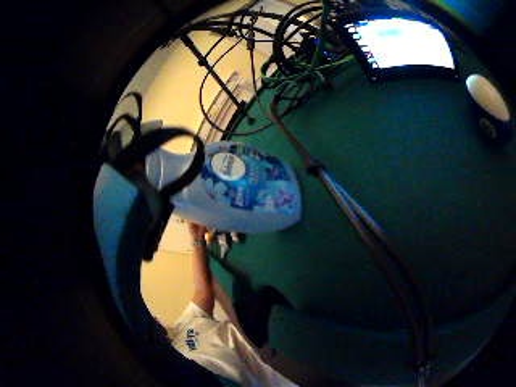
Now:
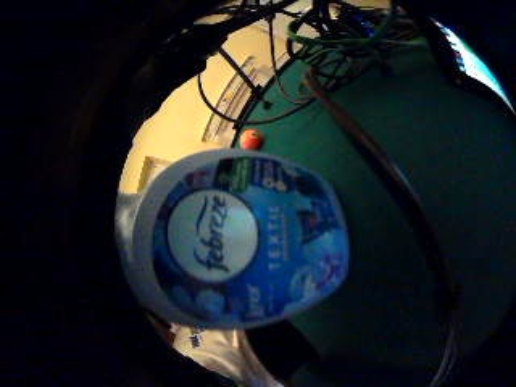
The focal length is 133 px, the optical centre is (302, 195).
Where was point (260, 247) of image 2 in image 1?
[246, 174]
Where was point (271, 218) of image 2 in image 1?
[251, 167]
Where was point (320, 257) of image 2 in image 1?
[276, 189]
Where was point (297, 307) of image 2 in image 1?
[263, 212]
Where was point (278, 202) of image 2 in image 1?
[255, 162]
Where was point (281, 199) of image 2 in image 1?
[257, 162]
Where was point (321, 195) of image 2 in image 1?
[279, 165]
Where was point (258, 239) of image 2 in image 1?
[245, 171]
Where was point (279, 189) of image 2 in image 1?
[256, 158]
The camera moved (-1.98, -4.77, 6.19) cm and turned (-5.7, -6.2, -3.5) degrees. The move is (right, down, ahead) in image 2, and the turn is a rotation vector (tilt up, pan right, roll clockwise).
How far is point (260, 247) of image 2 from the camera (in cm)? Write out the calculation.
In image 1: (246, 174)
Lens distortion: too large to triangulate
Estimated depth ≈ 4.4 cm
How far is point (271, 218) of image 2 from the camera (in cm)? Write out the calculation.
In image 1: (251, 167)
Lens distortion: small
Without the rotation = (251, 167) rotated by (5.7, 6.2, 3.5) degrees = (268, 151)
Disparity in y = 151 − 218 = -67 px
Pixels from centre = 151 − 195 = -44 px
Depth = (focal length × move down − pixels from centre × move ahead) ÷ disparity = (133 × (-4.77) − (-44) × 6.19) ÷ (-67) = (-634.41 − (-272.36)) ÷ (-67) = -362.05 ÷ (-67) = 5.4 cm
